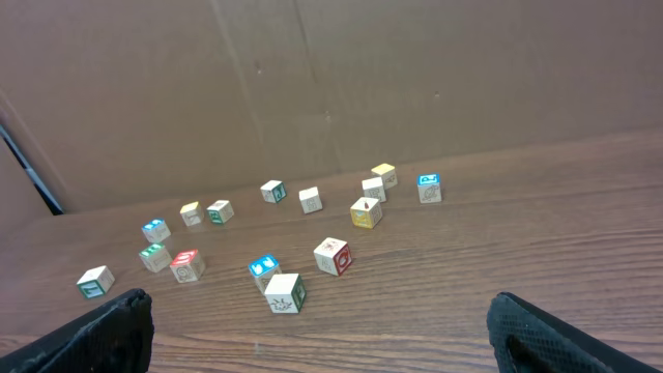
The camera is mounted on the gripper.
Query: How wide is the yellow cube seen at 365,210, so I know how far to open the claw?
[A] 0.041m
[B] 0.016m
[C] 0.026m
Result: [A] 0.041m
